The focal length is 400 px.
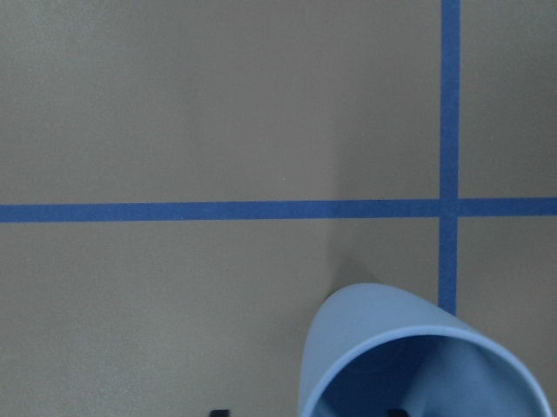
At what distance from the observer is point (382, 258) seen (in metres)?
0.227

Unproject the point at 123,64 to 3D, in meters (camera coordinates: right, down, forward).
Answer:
(-0.085, -0.080, 0.221)

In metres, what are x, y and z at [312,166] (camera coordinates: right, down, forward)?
(0.018, -0.025, 0.223)

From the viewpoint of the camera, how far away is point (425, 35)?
217 mm

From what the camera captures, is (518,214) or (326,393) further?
(518,214)

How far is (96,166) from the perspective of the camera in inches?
8.87

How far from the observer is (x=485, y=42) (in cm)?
21.6

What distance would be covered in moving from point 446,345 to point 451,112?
12.1 centimetres

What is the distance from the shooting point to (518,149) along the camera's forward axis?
22.0 centimetres

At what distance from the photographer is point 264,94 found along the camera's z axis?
22.1 cm

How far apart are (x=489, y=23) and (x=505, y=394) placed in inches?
7.24

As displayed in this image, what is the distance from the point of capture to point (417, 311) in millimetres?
151

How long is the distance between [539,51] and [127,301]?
26.5 cm

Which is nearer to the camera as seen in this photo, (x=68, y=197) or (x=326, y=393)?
(x=326, y=393)

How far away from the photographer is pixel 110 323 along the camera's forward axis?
0.763ft

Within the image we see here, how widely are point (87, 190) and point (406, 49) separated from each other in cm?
19.1

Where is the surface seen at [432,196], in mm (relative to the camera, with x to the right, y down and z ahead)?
(85, -8, 223)

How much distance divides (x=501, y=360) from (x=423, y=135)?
128 millimetres

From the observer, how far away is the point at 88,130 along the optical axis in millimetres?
224

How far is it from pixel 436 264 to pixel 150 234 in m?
0.161
